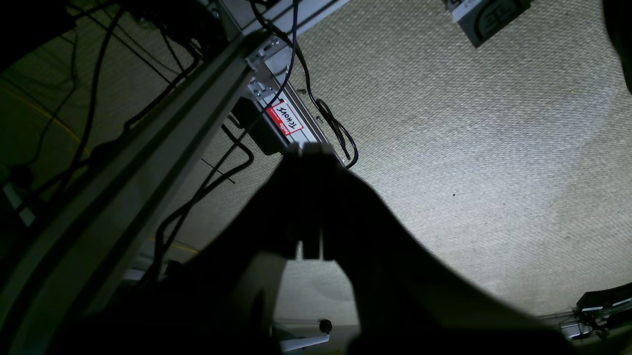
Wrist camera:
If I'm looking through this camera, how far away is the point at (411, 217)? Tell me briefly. Somewhere near 813mm.
